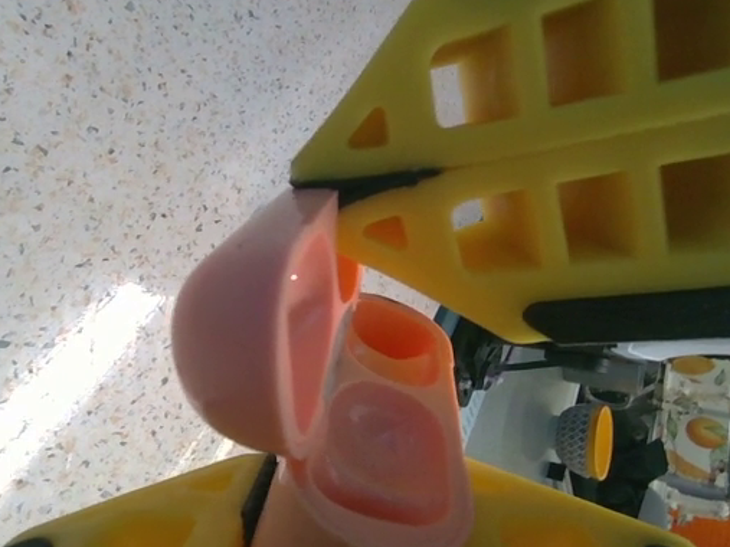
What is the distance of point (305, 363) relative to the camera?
6.2 centimetres

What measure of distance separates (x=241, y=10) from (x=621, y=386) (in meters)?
0.811

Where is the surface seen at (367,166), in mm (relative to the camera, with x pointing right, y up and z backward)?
(0, 14, -74)

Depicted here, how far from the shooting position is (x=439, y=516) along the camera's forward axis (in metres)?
0.062

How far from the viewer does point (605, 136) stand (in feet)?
0.209

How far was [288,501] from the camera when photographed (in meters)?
0.059

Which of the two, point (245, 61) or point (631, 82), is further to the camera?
point (245, 61)

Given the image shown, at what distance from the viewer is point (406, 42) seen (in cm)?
6.8

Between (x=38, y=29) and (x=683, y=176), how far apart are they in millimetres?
205

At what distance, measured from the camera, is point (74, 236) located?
0.204 metres

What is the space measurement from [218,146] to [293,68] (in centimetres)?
7.3

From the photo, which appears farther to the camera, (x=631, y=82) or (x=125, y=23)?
(x=125, y=23)

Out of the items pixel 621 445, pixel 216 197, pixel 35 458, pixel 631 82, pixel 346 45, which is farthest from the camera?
pixel 621 445

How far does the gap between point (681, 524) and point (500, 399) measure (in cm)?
262.3

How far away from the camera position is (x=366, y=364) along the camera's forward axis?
82 mm

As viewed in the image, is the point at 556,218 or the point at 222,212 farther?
the point at 222,212

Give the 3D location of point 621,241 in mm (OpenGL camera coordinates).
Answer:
(31, 4, -69)

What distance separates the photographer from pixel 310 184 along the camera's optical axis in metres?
0.078

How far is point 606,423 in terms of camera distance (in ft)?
2.866

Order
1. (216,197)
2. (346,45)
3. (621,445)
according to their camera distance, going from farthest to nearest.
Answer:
(621,445) → (346,45) → (216,197)

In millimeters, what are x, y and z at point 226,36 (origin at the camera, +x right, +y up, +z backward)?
(-65, 112, -262)

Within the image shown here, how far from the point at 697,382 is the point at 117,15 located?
377.6 centimetres
